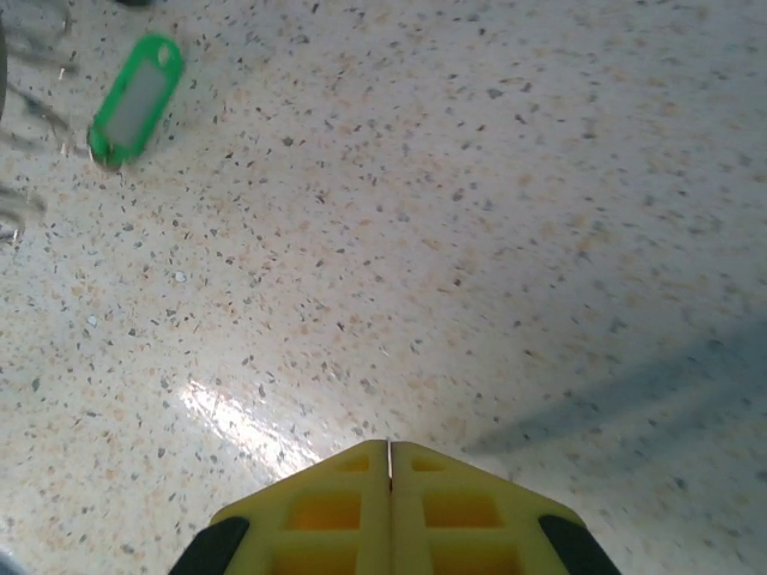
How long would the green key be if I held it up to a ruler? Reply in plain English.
From one end to the other, the green key is roughly 5.4 centimeters.
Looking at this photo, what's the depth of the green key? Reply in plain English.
The distance between the lens and the green key is 17.1 centimeters.
